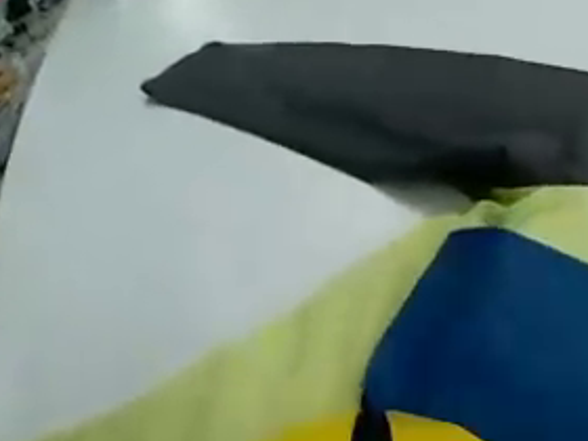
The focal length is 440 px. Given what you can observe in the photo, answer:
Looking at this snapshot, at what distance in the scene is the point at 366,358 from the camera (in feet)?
0.45

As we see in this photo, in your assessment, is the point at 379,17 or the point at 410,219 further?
the point at 379,17

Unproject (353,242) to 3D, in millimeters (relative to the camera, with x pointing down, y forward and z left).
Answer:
(9, 174, -23)

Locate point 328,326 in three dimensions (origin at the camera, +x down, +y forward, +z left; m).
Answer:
(0.036, 0.149, -0.011)

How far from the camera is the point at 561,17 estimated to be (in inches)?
10.38

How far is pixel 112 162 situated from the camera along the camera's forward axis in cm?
27.8

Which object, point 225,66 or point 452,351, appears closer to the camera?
point 452,351

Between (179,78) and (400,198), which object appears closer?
(400,198)

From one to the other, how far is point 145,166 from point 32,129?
227 mm

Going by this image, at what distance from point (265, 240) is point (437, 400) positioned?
0.10 meters

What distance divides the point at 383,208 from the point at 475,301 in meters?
0.07

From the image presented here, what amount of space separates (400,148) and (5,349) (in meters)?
0.23

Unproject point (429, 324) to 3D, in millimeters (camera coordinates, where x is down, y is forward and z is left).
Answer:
(33, 131, -41)

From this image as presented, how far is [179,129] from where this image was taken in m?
0.28

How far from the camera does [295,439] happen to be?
9.1 centimetres

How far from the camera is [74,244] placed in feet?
0.76

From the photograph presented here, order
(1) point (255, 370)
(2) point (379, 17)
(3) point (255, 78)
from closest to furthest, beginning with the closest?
(1) point (255, 370), (3) point (255, 78), (2) point (379, 17)

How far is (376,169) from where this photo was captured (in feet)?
0.65

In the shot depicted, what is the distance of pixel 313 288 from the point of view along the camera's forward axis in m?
0.16

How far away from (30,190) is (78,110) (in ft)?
0.35

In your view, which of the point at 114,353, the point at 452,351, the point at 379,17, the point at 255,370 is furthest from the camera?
the point at 379,17

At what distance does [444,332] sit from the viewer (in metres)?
0.13

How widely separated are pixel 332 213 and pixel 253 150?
0.237ft
